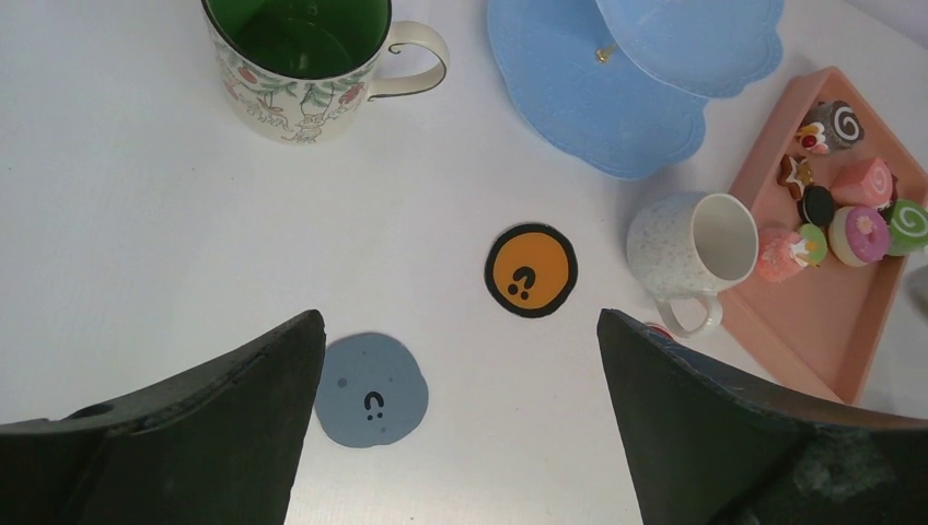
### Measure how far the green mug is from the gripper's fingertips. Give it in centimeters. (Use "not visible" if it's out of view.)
Approximately 29.8cm

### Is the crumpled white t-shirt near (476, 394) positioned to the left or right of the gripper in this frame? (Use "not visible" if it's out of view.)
not visible

